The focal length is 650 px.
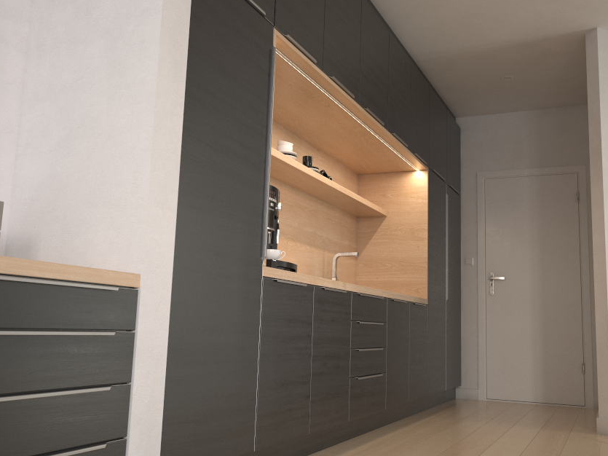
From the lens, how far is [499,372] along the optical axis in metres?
5.83

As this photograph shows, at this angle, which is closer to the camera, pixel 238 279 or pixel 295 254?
pixel 238 279

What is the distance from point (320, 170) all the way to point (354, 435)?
6.23ft

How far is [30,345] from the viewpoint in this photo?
63.2 inches

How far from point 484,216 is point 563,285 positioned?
942 mm

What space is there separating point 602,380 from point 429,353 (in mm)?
1290

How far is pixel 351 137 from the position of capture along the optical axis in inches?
171

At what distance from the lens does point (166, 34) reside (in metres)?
2.13

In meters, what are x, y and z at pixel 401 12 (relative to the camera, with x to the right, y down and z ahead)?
(0.65, -1.44, 4.28)

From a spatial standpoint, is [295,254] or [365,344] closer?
[365,344]

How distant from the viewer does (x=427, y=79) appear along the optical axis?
540 cm

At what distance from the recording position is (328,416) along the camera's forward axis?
3.21 m

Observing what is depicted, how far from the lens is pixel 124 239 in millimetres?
2029

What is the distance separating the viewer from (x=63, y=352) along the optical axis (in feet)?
5.58

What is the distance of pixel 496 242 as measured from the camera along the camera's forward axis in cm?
602

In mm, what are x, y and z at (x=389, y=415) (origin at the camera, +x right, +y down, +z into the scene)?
(556, 1222, 4209)

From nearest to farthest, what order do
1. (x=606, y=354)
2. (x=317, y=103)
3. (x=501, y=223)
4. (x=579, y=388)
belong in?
(x=317, y=103), (x=606, y=354), (x=579, y=388), (x=501, y=223)

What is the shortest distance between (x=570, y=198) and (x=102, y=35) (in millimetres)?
4750

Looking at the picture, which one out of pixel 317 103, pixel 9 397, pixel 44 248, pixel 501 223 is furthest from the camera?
pixel 501 223

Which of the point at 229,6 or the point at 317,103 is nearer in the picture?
the point at 229,6

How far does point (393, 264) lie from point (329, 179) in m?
1.26

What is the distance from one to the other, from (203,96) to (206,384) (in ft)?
3.35

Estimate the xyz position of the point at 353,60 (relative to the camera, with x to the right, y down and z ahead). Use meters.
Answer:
(0.28, -0.96, 3.69)
